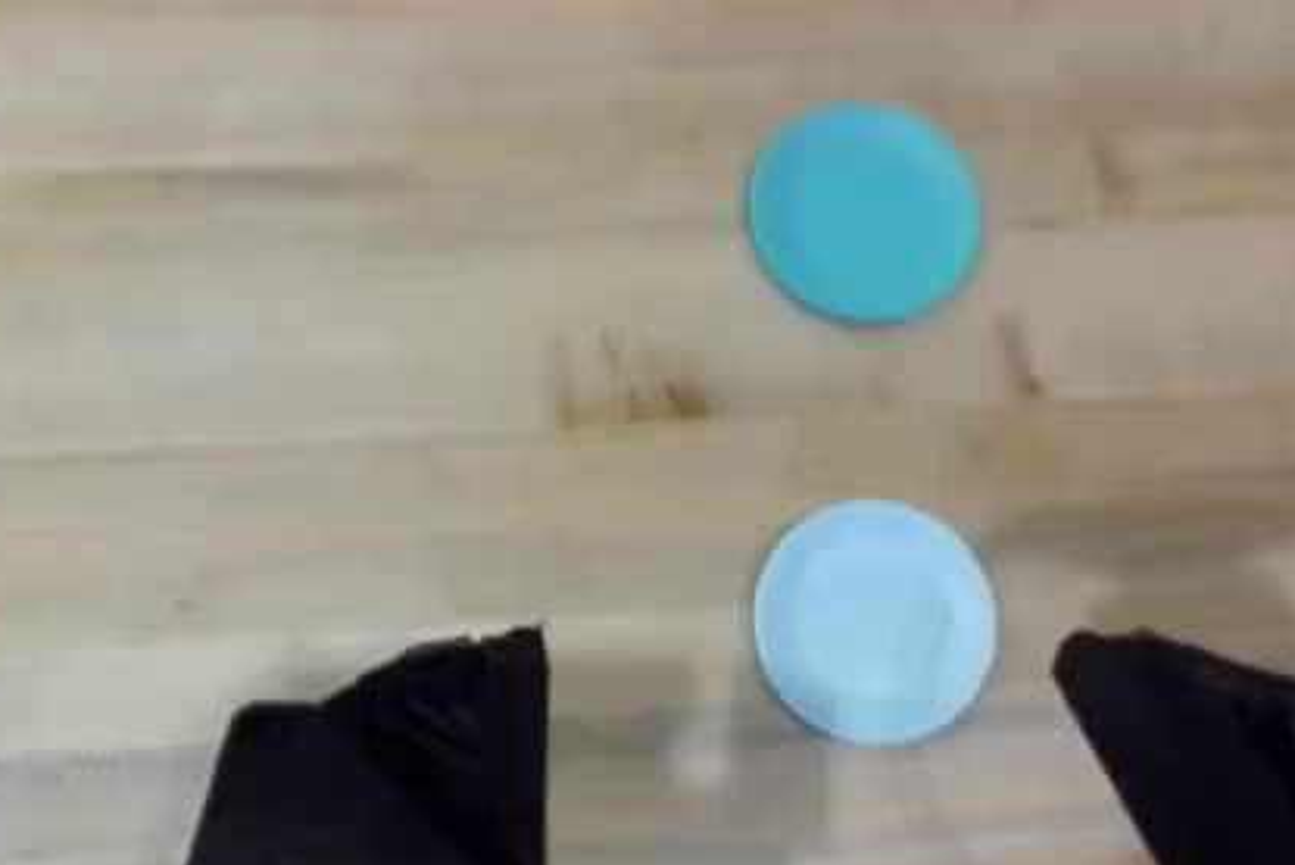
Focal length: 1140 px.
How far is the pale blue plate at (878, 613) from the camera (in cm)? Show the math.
True size ≈ 11.4 cm
Edges: (873, 501), (873, 744)
Size in pixels = 744 − 501 = 243 px
Depth = focal length × true size ÷ size in pixels = 1140 × 11.4 ÷ 243 = 53.5 cm
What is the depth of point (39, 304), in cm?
53.0
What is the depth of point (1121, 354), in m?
0.561
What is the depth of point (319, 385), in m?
0.534
